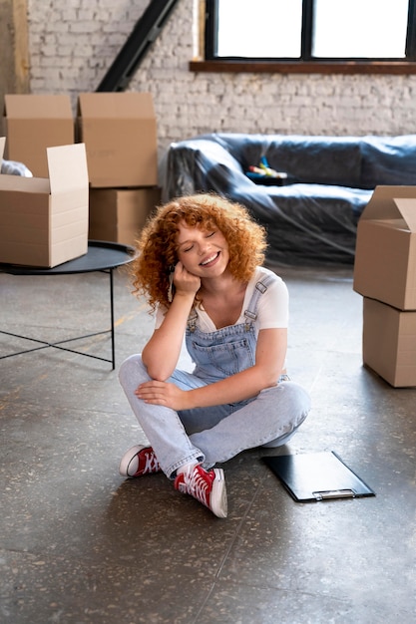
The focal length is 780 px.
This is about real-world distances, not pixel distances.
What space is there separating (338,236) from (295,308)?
3.38 ft

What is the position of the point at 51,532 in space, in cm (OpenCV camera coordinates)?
(-36, 50, 178)

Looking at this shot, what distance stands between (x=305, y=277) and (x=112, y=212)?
1340 millimetres

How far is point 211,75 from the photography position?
18.7ft

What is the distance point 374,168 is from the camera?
17.2 ft

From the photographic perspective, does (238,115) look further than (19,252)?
Yes

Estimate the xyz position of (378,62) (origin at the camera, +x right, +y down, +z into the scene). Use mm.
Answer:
(1178, -1725, 5391)

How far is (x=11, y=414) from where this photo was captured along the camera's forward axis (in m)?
2.48

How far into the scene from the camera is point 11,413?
8.15 ft

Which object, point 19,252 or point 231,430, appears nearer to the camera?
point 231,430

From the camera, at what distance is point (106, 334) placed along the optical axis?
3361 millimetres

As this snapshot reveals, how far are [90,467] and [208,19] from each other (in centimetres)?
445

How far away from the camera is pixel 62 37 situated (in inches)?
229

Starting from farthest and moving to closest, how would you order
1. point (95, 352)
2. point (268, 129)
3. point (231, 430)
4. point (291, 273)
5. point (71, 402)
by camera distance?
point (268, 129) → point (291, 273) → point (95, 352) → point (71, 402) → point (231, 430)

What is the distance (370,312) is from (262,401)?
104cm

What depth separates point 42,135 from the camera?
4871 millimetres

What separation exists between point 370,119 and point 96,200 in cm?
202

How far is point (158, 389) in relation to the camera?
1.97 metres

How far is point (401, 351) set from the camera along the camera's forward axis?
2701 millimetres

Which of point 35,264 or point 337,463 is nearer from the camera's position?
point 337,463

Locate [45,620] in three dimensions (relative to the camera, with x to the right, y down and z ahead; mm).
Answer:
(-304, 578, 1461)

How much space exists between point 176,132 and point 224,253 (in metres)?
4.03

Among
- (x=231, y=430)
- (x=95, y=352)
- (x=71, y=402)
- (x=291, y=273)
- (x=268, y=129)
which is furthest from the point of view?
(x=268, y=129)
